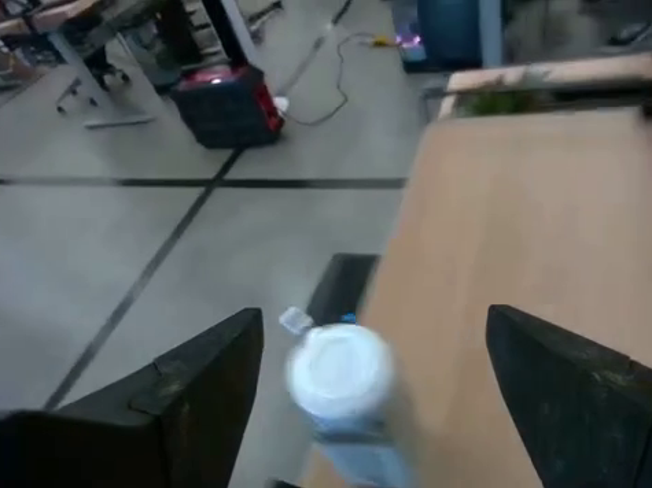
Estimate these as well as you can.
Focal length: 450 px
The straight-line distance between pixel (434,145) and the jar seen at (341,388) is 1.1ft.
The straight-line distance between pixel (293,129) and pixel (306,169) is 1.5ft.
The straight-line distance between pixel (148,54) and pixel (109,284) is 7.1ft.
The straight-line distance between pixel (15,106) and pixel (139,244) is 11.3ft.
